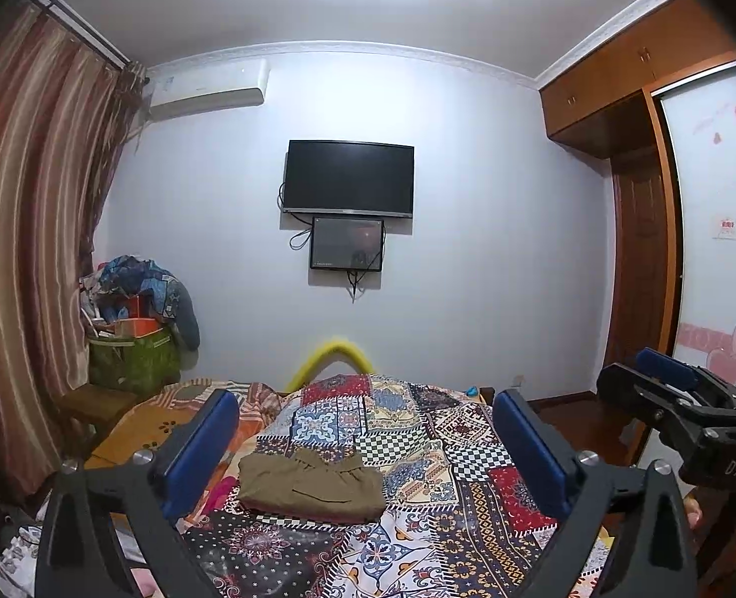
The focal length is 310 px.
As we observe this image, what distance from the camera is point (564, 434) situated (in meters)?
1.56

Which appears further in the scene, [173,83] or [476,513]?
[173,83]

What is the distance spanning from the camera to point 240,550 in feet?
1.05

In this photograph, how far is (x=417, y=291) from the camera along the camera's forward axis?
1.79 metres

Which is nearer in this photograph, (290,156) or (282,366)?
(290,156)

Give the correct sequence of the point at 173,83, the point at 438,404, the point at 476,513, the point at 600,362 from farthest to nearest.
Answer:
the point at 600,362 > the point at 173,83 > the point at 438,404 > the point at 476,513

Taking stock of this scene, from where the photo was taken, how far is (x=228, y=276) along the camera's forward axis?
1.66 meters

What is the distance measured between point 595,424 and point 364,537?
2055 mm

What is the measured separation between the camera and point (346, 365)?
178.6 centimetres

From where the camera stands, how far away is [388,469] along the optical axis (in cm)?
67.7

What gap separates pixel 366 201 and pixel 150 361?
144.9cm

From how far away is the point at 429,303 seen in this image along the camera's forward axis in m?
1.81

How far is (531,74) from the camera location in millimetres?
1600

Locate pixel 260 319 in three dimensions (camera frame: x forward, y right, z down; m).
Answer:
(1.708, -0.625, 0.119)

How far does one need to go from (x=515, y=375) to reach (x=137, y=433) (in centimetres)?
216.3

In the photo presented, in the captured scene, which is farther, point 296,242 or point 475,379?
point 475,379

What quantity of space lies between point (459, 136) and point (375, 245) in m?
0.93

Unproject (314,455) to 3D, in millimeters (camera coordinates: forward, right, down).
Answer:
(626, -122, 355)

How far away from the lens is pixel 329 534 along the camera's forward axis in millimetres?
401

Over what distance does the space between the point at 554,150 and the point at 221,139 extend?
229.4 centimetres

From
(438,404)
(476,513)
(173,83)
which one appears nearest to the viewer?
(476,513)

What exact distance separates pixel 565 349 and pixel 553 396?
0.39 meters

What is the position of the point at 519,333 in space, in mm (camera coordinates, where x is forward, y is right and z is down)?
(1904, 1028, 229)
